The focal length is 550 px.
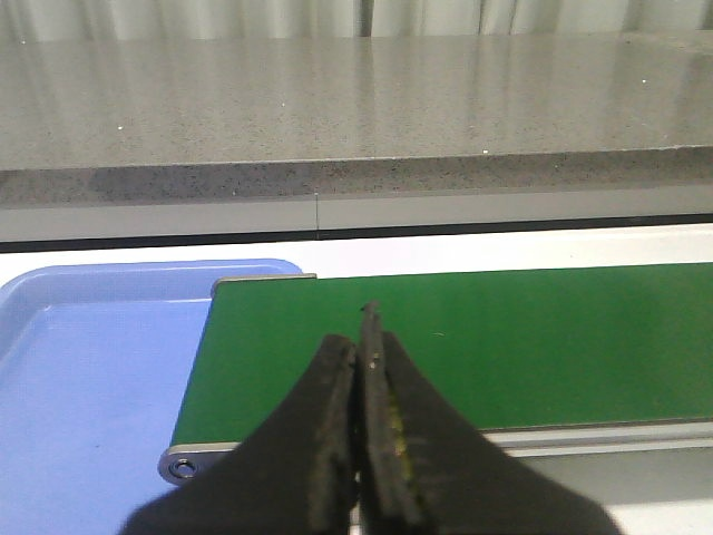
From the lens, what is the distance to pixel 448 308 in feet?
1.249

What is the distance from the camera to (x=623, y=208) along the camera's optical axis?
1.942ft

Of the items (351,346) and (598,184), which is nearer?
(351,346)

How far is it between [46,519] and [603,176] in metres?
0.544

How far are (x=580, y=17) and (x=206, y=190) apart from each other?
3.033 feet

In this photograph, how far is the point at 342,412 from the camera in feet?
0.266

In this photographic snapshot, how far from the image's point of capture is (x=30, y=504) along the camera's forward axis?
0.324m

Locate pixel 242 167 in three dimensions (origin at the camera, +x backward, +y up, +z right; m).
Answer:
(-0.533, 0.075, -0.111)

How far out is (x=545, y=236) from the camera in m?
0.603

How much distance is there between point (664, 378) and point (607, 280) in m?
0.100

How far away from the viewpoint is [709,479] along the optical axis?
349 millimetres

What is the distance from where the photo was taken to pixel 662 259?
0.573 metres

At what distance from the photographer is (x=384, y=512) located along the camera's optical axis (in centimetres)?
6.6

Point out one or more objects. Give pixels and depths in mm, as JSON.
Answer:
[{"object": "blue tray", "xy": [79, 378], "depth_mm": 409}]

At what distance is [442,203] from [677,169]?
0.785 ft

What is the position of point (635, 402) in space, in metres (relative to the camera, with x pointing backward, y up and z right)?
(-0.309, -0.088, 0.155)

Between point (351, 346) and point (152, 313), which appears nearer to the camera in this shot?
point (351, 346)

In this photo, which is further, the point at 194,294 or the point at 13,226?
the point at 13,226
